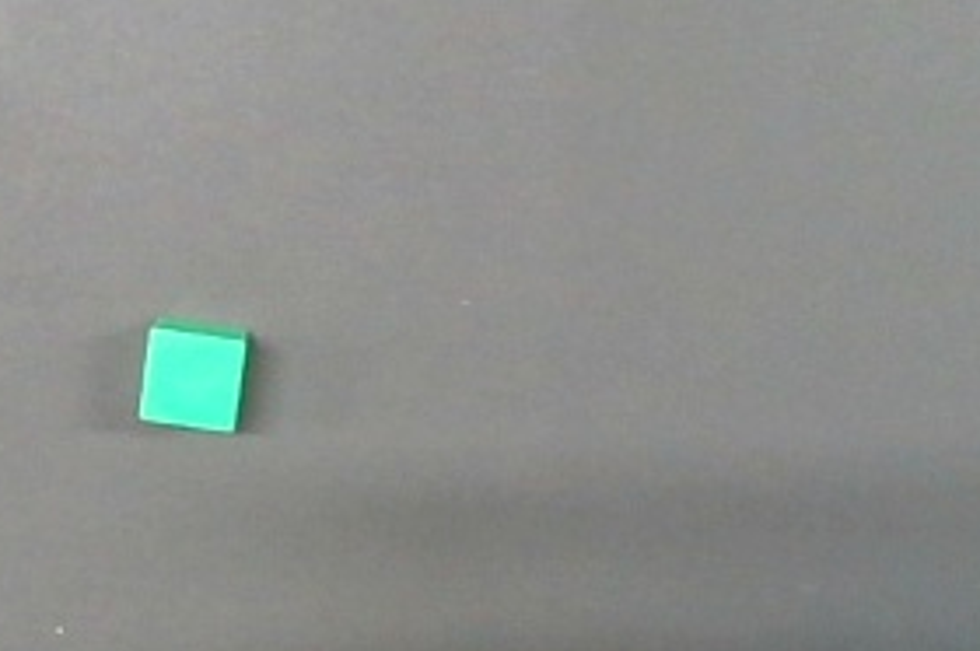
- Before the grasp: does the green cube fit within a 0.08 metres grip aperture? Return a boolean.
- true
- How much distance separates the camera from the green cube, in metres?
- 0.507 metres
